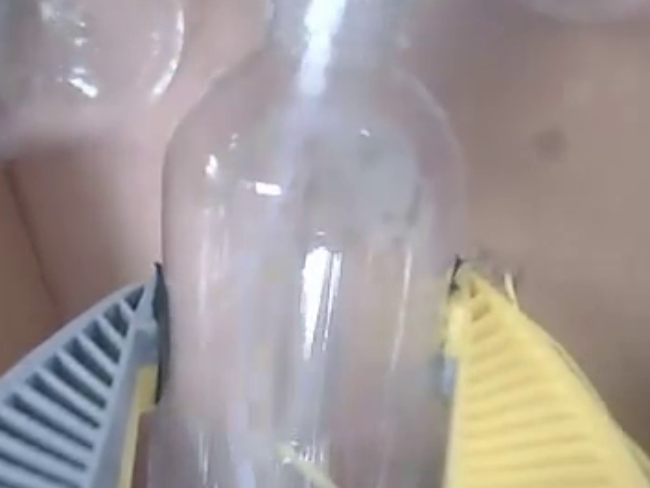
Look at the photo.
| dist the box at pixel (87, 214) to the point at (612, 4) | 11.0 centimetres |
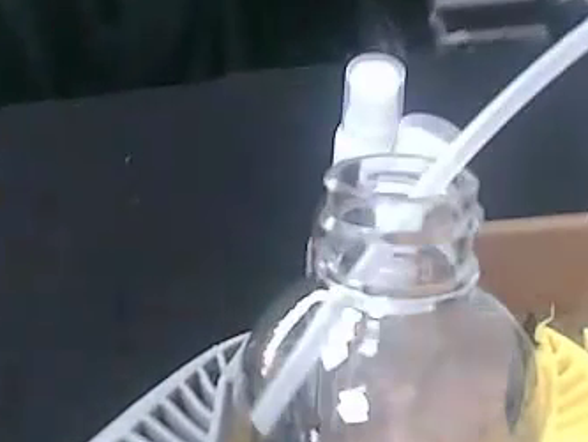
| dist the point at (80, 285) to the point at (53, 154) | 11.4 centimetres |
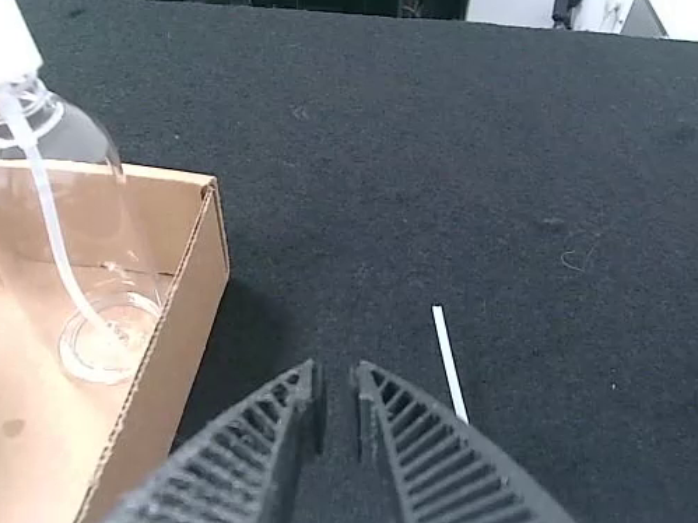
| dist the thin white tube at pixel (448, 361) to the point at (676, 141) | 20.2 centimetres |
